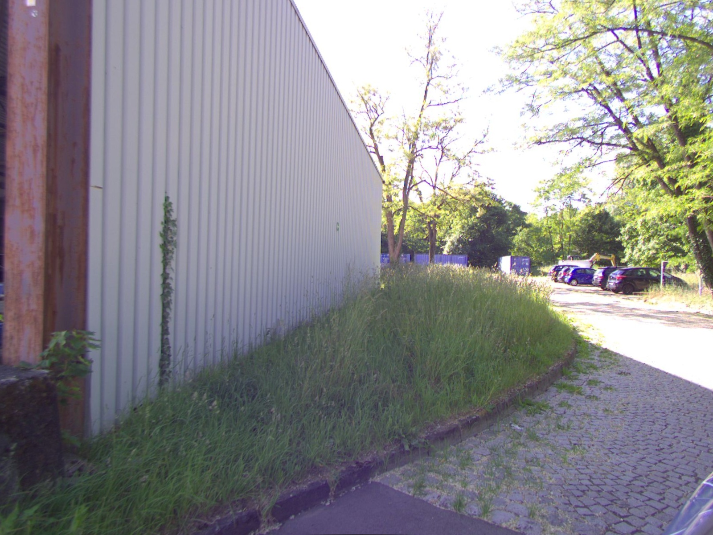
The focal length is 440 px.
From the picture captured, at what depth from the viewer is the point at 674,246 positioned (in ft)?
142

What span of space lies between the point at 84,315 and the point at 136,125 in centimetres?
150

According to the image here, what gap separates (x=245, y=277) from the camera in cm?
563

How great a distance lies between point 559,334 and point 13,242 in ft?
26.0

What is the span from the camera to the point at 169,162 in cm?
401

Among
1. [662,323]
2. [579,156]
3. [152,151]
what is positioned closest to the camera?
[152,151]

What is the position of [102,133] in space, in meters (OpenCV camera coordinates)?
(-1.84, -0.93, 3.21)

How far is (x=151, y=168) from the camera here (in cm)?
376

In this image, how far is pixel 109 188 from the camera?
332cm

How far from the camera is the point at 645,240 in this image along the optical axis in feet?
163

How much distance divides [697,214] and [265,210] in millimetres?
19026

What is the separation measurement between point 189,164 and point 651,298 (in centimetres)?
2413

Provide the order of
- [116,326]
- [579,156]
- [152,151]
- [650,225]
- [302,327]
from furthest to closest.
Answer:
[650,225] > [579,156] > [302,327] > [152,151] > [116,326]

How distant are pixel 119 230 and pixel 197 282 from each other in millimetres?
1143

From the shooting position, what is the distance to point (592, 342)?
948 centimetres

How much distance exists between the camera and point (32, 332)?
9.17 feet

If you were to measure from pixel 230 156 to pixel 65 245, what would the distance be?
236 centimetres

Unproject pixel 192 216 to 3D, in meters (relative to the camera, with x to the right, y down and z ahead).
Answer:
(-1.62, -0.48, 4.40)

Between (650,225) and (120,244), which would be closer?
(120,244)

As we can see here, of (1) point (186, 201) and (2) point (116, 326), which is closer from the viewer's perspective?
(2) point (116, 326)

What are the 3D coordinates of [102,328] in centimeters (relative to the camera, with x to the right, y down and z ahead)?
(-187, 43, 328)

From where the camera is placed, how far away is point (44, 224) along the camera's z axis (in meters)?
2.86

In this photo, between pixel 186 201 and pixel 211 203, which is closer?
pixel 186 201
